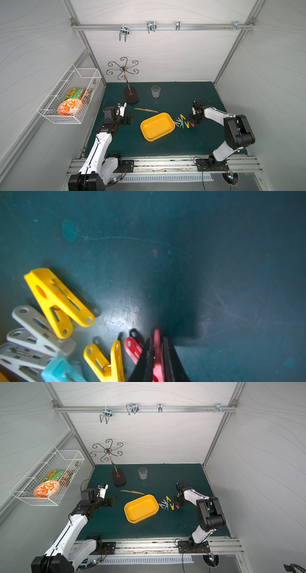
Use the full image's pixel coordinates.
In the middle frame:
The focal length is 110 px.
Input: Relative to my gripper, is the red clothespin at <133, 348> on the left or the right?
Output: left
